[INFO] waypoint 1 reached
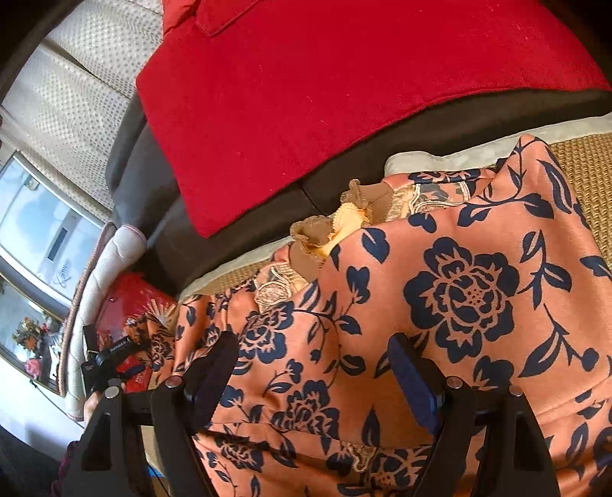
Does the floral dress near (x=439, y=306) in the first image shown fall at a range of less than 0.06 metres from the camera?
no
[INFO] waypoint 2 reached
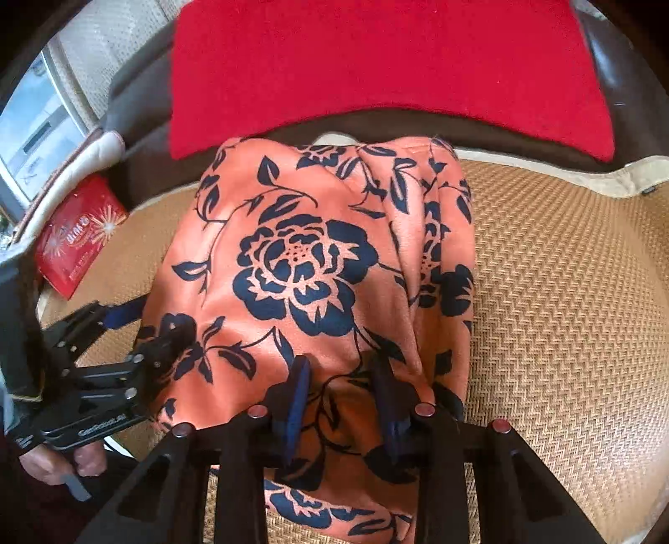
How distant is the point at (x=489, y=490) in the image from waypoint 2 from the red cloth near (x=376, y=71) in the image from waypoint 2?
about 0.474 metres
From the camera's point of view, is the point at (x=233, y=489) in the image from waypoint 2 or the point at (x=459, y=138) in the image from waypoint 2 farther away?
the point at (x=459, y=138) in the image from waypoint 2
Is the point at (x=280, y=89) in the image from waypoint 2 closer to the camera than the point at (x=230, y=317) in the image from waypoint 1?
no
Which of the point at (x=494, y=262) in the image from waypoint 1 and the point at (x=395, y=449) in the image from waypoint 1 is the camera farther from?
the point at (x=494, y=262) in the image from waypoint 1
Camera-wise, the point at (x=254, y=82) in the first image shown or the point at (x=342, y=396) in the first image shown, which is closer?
the point at (x=342, y=396) in the first image shown
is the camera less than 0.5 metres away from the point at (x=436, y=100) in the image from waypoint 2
yes
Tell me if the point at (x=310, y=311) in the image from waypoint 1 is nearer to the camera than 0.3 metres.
yes
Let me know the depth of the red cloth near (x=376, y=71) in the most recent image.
about 0.293 metres
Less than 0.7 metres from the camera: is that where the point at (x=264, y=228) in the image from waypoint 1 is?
yes
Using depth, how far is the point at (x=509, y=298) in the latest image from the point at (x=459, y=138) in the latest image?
about 0.277 metres
